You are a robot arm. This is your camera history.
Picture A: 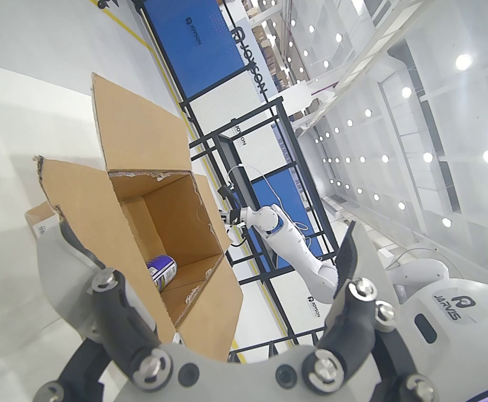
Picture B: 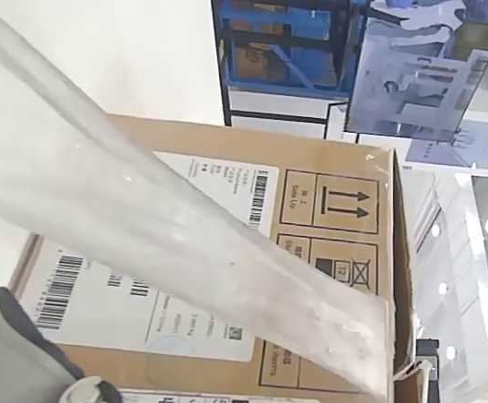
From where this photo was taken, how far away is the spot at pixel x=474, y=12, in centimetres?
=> About 244 cm
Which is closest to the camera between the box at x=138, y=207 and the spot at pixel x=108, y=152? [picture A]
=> The spot at pixel x=108, y=152
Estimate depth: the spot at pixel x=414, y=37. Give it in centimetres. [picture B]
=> About 260 cm
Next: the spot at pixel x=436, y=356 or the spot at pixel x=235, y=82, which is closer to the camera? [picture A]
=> The spot at pixel x=436, y=356
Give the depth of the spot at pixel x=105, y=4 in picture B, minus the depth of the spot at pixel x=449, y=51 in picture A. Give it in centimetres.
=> -341 cm
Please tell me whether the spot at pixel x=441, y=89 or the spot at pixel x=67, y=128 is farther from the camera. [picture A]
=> The spot at pixel x=441, y=89
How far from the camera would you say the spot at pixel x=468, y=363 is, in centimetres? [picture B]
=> About 500 cm
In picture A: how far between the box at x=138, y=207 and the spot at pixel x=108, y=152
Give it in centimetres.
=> About 31 cm
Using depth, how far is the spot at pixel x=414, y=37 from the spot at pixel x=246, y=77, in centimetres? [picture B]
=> About 144 cm
